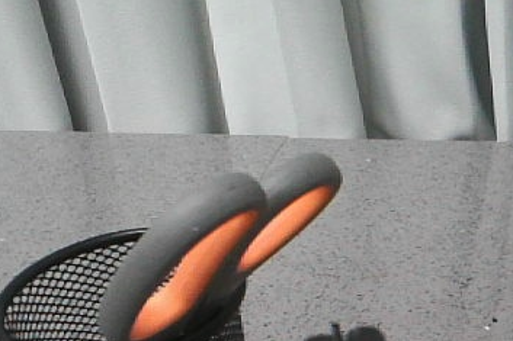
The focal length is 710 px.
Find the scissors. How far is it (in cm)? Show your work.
Pixel: (209, 261)
Edges: (109, 340), (302, 155)
Span in pixels = sqrt((302 - 109)^2 + (340 - 155)^2) = 267 px
Real span: about 7.3 cm
Depth = focal length * real span / span in pixels = 710 * 7.3 / 267 = 19.4 cm
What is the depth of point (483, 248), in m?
0.447
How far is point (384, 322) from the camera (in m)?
0.384
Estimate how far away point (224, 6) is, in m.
0.607
